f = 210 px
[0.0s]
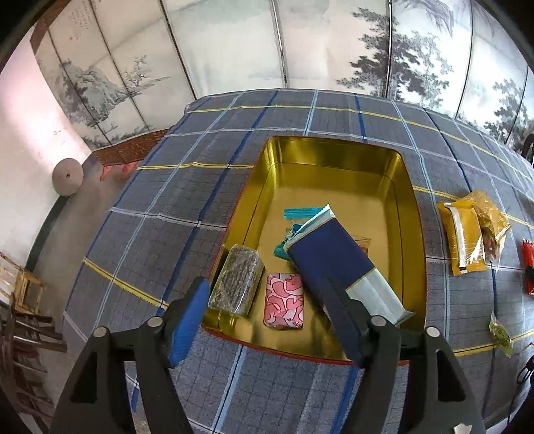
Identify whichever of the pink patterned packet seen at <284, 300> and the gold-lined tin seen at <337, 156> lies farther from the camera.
The gold-lined tin

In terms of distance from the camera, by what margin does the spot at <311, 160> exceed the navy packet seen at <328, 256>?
Approximately 10.2 centimeters

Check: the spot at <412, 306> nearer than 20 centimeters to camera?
Yes

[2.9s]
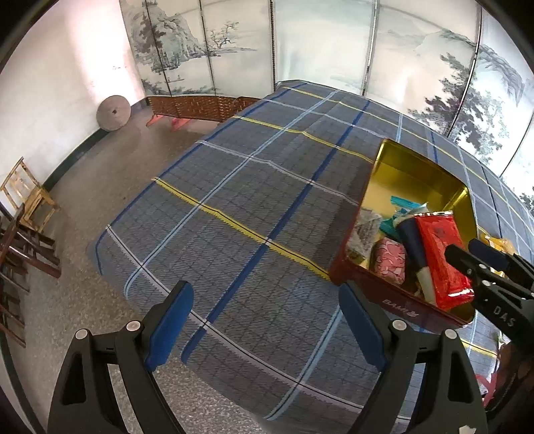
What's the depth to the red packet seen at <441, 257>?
Approximately 14.7 centimeters

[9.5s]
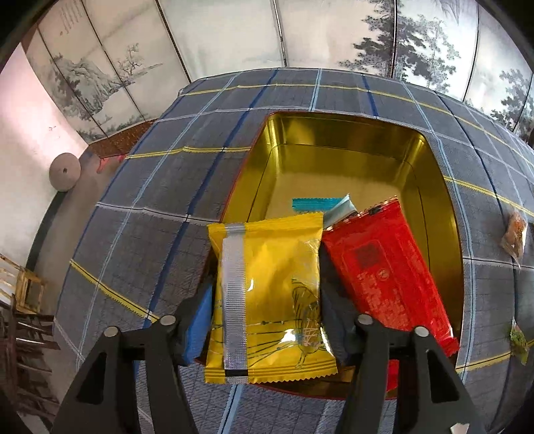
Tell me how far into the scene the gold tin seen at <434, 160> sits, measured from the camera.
Approximately 13.7 centimeters

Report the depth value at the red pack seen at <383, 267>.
Approximately 10.1 centimeters

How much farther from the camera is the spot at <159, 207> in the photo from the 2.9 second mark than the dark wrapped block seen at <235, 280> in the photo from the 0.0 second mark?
9.1 centimeters

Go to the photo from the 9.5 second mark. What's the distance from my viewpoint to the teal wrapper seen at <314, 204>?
Approximately 16.1 centimeters

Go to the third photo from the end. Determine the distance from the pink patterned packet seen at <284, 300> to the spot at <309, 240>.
Approximately 5.5 centimeters

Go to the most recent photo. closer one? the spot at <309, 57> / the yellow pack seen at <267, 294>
The yellow pack seen at <267, 294>

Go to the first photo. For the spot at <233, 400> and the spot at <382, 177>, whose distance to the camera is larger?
The spot at <382, 177>

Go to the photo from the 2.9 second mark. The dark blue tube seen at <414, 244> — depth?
Approximately 17.7 centimeters

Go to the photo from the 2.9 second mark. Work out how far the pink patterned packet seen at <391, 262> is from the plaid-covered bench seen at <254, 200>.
Approximately 17.5 centimeters

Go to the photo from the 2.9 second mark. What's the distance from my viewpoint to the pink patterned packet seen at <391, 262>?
Approximately 17.5 centimeters

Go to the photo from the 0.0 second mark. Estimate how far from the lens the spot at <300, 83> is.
Approximately 82.1 centimeters

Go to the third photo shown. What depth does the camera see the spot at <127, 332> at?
Approximately 6.6 centimeters

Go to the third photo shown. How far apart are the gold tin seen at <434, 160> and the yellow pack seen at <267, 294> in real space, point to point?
Approximately 18.7 centimeters

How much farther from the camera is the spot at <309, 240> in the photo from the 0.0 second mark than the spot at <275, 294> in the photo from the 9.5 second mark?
6.9 centimeters

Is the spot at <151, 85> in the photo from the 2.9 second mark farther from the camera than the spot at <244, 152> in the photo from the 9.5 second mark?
Yes

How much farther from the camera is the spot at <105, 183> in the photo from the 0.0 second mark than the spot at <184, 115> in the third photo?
122.8 centimeters

